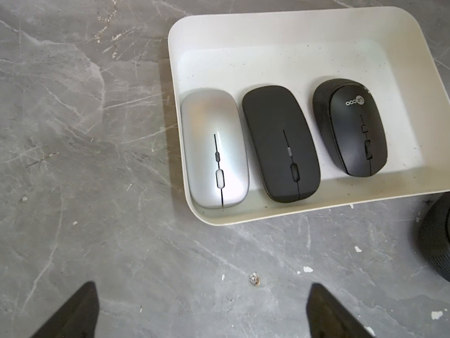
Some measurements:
Aligning the TCP with the black mouse located at (279, 130) requires a shift to the right.
The along-axis distance from the fingertips to the black mouse located at (279, 130) works out to 0.17 m.
Measured against the claw, the silver mouse located at (213, 133) lies right.
